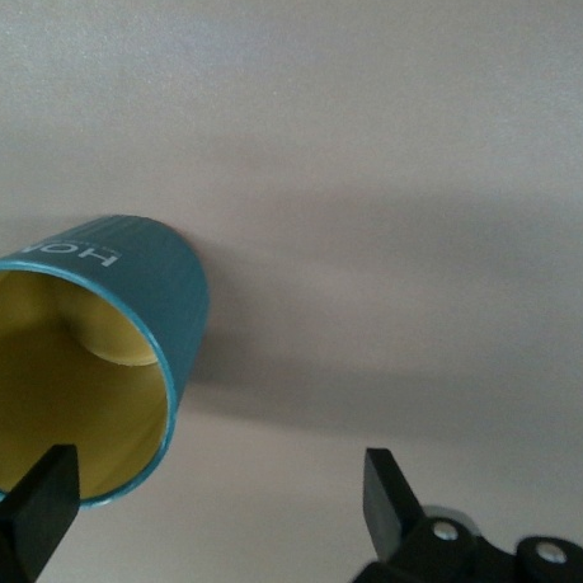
how far sideways is the cup at (x=65, y=341) from the tool tip
Round it.
Answer: left: 3 inches
From this vantage point, how far off is the cup at (x=65, y=341)? Round it.
Answer: about 9 inches
